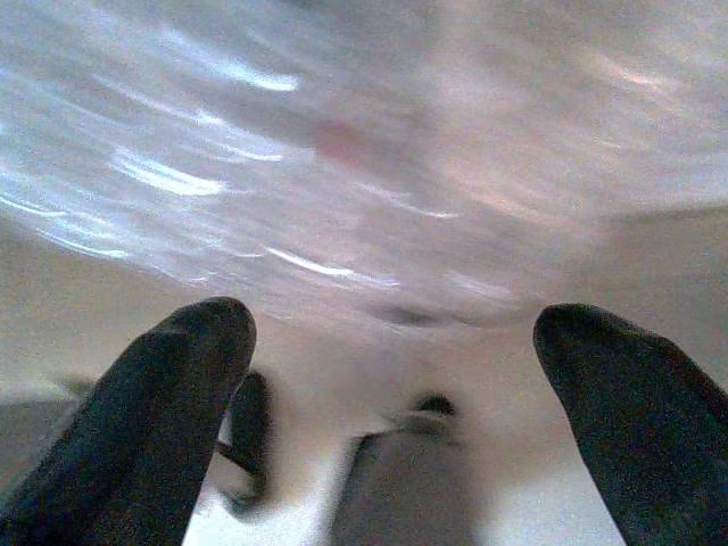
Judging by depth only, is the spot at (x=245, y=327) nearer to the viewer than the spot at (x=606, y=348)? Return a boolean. false
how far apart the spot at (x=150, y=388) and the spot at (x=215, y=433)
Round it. around 3 centimeters
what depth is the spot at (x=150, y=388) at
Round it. around 6 centimeters
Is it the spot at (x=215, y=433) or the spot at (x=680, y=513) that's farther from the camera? the spot at (x=215, y=433)
